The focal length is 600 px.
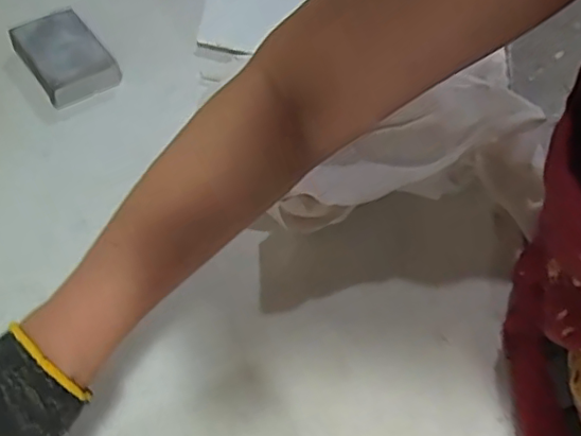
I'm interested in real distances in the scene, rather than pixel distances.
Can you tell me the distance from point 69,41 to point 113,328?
38.6 cm

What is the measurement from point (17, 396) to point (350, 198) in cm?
29.5

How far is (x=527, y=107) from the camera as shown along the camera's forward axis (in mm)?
506

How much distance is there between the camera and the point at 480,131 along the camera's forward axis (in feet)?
1.669

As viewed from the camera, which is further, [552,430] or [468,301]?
[468,301]

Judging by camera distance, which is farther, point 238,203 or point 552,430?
point 552,430

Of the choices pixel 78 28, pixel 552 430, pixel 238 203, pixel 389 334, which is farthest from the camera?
pixel 78 28

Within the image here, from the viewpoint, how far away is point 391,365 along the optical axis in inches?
17.68

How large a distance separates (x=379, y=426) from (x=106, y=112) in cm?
38.0

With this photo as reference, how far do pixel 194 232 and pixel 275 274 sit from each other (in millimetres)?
160

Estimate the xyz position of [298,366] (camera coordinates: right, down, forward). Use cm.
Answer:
(0.5, 11.0, 43.7)

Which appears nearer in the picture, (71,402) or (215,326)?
(71,402)

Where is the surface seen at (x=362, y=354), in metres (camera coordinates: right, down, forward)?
(0.052, 0.103, 0.450)

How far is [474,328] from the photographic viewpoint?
0.479 metres

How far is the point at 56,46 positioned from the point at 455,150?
384 millimetres

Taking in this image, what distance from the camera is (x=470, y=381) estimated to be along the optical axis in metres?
0.454

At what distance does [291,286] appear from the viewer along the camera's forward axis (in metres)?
0.485

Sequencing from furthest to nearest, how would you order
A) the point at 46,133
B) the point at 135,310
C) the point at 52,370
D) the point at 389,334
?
1. the point at 46,133
2. the point at 389,334
3. the point at 135,310
4. the point at 52,370

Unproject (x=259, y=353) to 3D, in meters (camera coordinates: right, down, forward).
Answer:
(-0.024, 0.101, 0.438)

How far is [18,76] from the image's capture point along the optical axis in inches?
23.88

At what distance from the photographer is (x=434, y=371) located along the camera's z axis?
1.488 ft

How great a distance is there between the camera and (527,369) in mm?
432

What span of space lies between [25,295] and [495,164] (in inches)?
15.81
